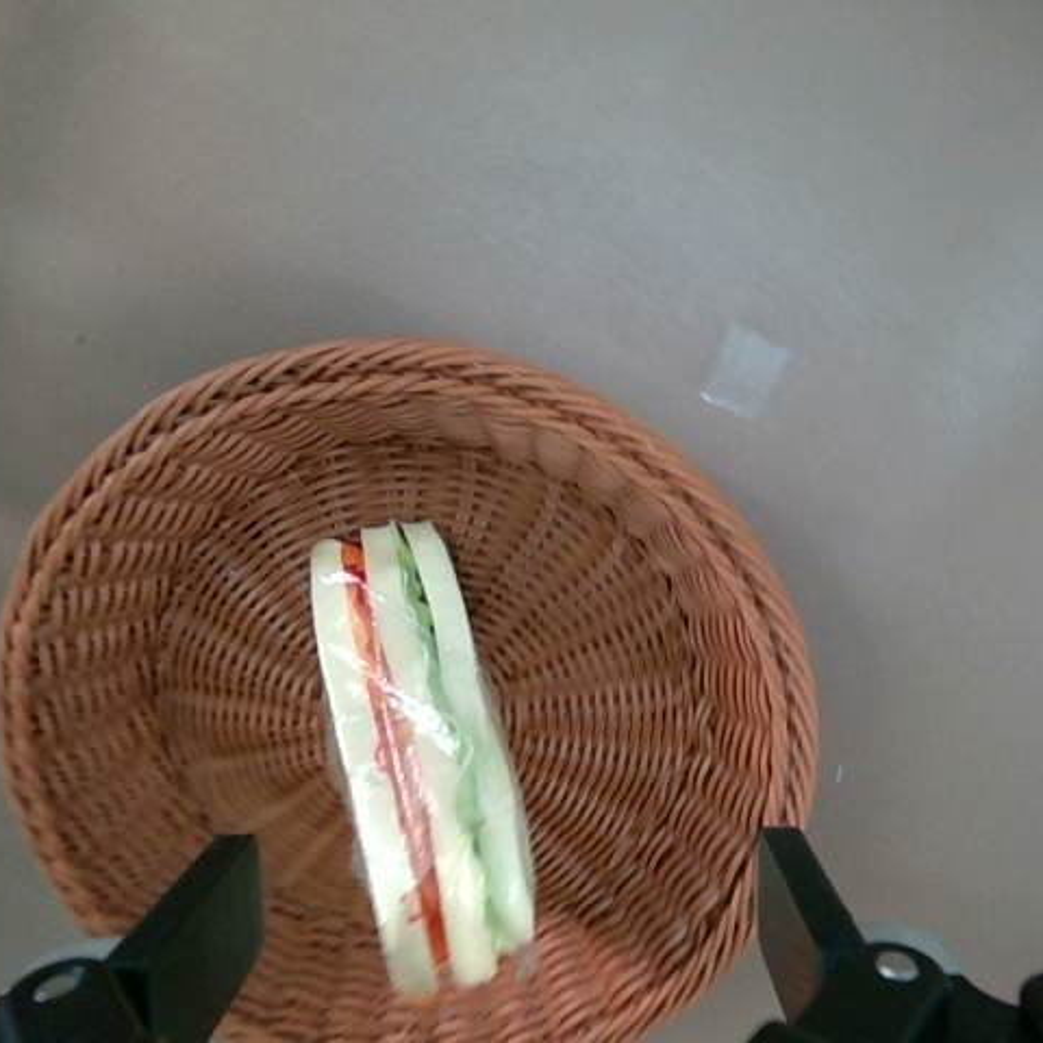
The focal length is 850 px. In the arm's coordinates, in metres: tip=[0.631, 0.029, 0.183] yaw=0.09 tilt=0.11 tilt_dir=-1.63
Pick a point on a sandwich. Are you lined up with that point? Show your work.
Sandwich: at (426, 770)
Going straight down, the gripper lands at: (539, 551)
Error right in the image ≈ -0.032 m
Error up in the image ≈ -0.046 m
Image right, in the arm's axes = (cos(yaw), sin(yaw)) = (cos(0.09), sin(0.09)) = (0.996, 0.090)
Image up, in the arm's axes = (-sin(yaw), cos(yaw)) = (-0.090, 0.996)
Move = error right × image right + error up × image up = -0.032 × (0.996, 0.090) + (-0.046) × (-0.090, 0.996) = (-0.028, -0.049) m
Target = tip + move = (0.631, 0.029) + (-0.028, -0.049) = (0.603, -0.020) m
Length of the move = √((-0.028)² + (-0.049)²) = 0.056 m
Lined up (within 0.02 m)? 0.056 ≥ 0.02, so no
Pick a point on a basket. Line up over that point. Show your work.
Basket: at (635, 624)
Going straight down, the gripper lands at: (539, 551)
Error right in the image ≈ 0.037 m
Error up in the image ≈ -0.030 m
Image right, in the arm's axes = (cos(yaw), sin(yaw)) = (cos(0.09), sin(0.09)) = (0.996, 0.090)
Image up, in the arm's axes = (-sin(yaw), cos(yaw)) = (-0.090, 0.996)
Move = error right × image right + error up × image up = 0.037 × (0.996, 0.090) + (-0.030) × (-0.090, 0.996) = (0.040, -0.027) m
Target = tip + move = (0.631, 0.029) + (0.040, -0.027) = (0.671, 0.002) m
Length of the move = √(0.040² + (-0.027)²) = 0.048 m
Already lined up (within 0.02 m)? 0.048 ≥ 0.02, so no
